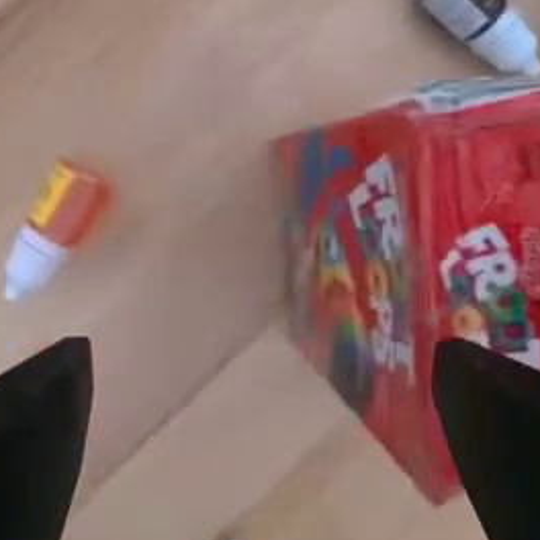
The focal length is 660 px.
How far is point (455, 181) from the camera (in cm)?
11.2
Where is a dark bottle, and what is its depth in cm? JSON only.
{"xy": [473, 7], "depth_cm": 20.9}
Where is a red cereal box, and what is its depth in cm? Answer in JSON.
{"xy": [469, 295], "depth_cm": 11.5}
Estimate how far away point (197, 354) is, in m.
0.236
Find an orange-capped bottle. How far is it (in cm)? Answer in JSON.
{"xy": [56, 221], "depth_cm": 20.7}
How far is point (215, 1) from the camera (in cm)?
21.5
